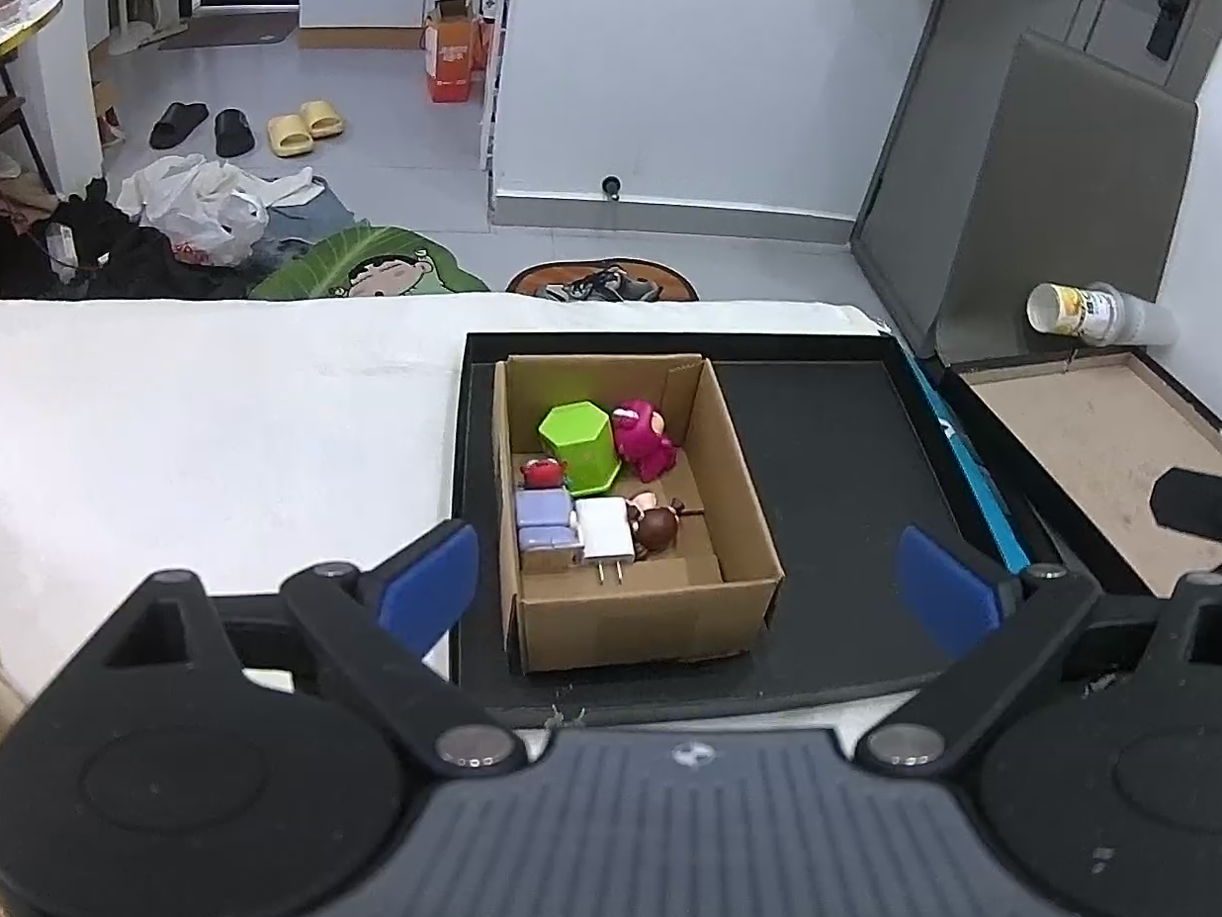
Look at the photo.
gripper aperture needed for the green hexagon near (x=578, y=444)? Measure in mm.
About 44 mm
Given the black tray near (x=829, y=427) and the cardboard box near (x=749, y=546), return the one closer to the camera.
The cardboard box
Compute the norm of the vector from the black tray near (x=829, y=427) to the green hexagon near (x=578, y=444). Measure in mm.
About 254 mm
what length is the green hexagon near (x=578, y=444)
Measure in mm.
About 69 mm
